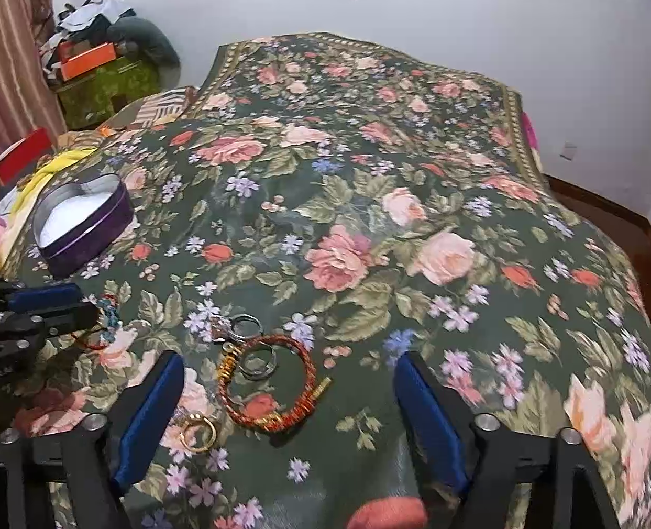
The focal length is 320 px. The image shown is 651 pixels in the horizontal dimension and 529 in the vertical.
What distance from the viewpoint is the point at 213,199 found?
0.247m

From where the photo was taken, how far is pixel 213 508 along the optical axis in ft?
0.340

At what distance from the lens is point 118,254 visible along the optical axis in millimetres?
219

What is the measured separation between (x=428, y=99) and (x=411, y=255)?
0.561 metres

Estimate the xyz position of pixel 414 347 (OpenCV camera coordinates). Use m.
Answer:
(0.040, 0.036, 0.137)

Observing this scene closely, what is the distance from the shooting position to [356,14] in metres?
1.125

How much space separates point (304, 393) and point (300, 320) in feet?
0.195

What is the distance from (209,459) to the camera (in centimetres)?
12.6

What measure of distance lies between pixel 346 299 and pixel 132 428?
0.466ft

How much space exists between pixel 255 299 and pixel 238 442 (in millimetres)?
92

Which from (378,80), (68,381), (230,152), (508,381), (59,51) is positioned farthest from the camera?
(59,51)

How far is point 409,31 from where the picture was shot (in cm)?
113.4

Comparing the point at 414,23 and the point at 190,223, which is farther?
the point at 414,23

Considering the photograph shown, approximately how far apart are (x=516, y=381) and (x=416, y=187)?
17.9 cm

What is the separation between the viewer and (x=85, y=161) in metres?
0.335

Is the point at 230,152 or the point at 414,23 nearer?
the point at 230,152

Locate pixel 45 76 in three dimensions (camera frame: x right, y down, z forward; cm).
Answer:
(-145.1, -104.8, 101.1)

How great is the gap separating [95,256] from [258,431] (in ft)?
0.650

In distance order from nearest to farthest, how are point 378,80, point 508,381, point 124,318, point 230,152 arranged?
1. point 508,381
2. point 124,318
3. point 230,152
4. point 378,80

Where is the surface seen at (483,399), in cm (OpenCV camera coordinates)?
(6.2, 5.0, 10.5)

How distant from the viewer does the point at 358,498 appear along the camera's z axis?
3.69 inches

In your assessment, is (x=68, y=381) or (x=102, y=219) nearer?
(x=68, y=381)

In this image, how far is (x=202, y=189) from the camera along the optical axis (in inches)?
9.95
